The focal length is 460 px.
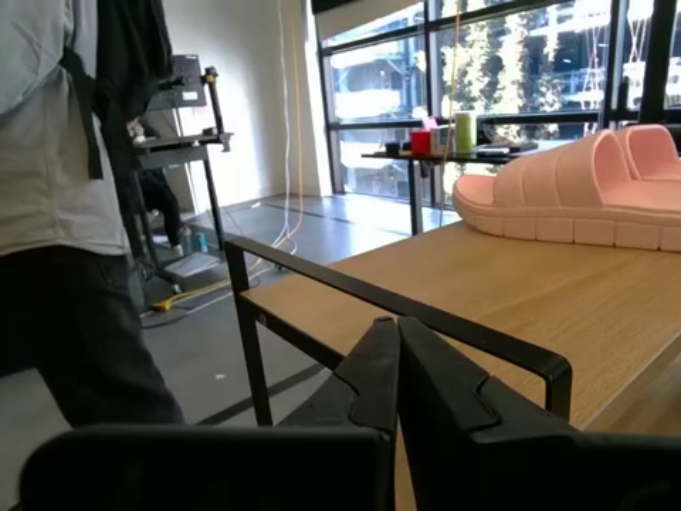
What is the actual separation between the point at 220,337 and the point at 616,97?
109.23 inches

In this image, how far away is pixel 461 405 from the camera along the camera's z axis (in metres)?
0.06

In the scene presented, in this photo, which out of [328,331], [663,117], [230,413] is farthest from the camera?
[230,413]

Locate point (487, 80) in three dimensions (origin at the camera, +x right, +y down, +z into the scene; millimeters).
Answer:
(1079, -1289, 3344)

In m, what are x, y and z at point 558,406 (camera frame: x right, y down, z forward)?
(0.055, 0.038, 0.113)

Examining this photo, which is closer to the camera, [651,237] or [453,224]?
[651,237]

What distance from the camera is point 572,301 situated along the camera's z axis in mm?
218

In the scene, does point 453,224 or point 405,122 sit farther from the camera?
point 405,122

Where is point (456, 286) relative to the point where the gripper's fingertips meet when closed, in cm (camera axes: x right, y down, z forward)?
(5.0, -0.3, 14.1)

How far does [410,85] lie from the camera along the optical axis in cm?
366.5

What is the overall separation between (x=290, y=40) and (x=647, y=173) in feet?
14.54

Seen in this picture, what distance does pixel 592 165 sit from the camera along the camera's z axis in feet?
0.89

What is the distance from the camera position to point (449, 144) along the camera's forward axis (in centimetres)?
235.4

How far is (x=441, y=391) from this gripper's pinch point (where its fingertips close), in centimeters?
4.1

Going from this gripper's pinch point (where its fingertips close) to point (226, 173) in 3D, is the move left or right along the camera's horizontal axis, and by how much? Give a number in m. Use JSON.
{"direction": "left", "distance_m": 1.069}

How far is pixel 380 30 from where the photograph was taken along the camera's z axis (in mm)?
3732

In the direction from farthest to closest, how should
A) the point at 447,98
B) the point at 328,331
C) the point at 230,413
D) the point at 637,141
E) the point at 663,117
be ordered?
the point at 447,98 > the point at 230,413 > the point at 663,117 > the point at 637,141 > the point at 328,331

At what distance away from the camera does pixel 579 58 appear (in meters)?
2.93

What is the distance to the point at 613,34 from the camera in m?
2.78

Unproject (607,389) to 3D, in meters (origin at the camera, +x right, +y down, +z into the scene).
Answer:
(0.092, 0.046, 0.154)

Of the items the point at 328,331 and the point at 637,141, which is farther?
the point at 637,141

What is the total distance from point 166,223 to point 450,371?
3.44 meters

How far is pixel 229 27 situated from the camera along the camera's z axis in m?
3.99

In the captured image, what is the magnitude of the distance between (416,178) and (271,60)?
89.23 inches

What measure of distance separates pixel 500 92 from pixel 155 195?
8.509 ft

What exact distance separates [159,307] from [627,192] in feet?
8.56

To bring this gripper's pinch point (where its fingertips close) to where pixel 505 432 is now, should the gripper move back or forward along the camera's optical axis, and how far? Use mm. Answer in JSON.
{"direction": "back", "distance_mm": 53}
